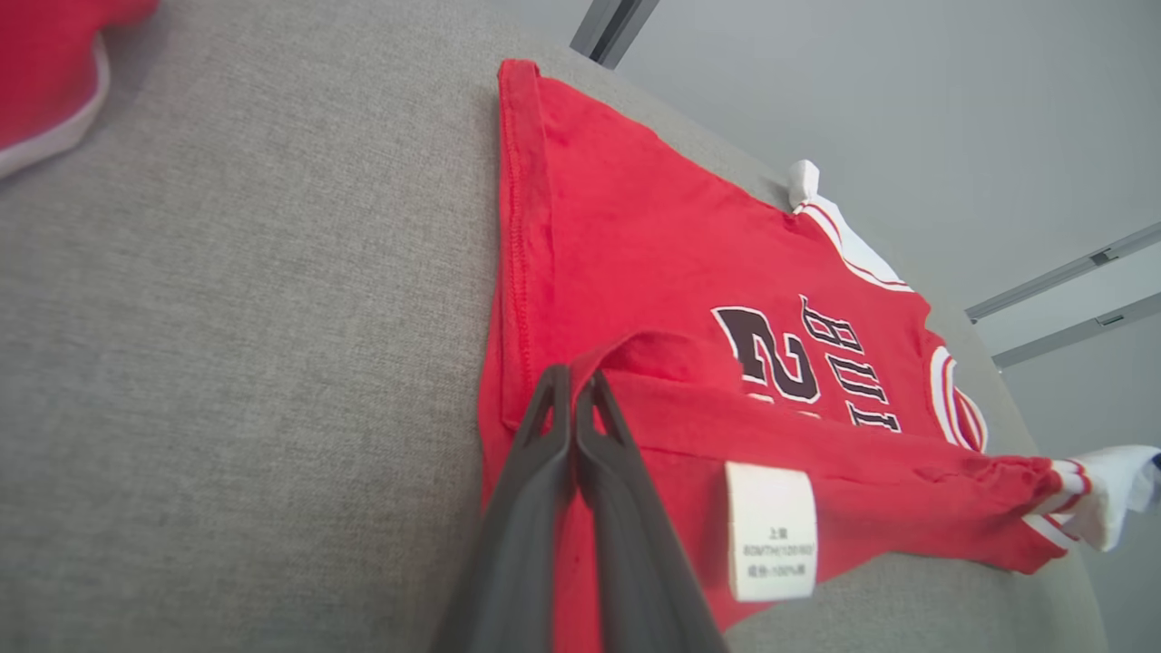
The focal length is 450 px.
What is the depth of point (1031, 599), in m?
0.303
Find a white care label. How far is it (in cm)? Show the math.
Position in the image: (772, 495)
Edge pixels: (770, 468), (775, 600)
Span in pixels = sqrt((775 - 770)**2 + (600 - 468)**2) = 132 px
Actual span ~ 3.1 cm
Depth = focal length * actual span / span in pixels = 450 * 3.1 / 132 = 10.6 cm
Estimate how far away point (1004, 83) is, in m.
0.592
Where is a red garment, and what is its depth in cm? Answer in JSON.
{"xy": [655, 266], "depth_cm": 21.8}
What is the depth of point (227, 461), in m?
0.109
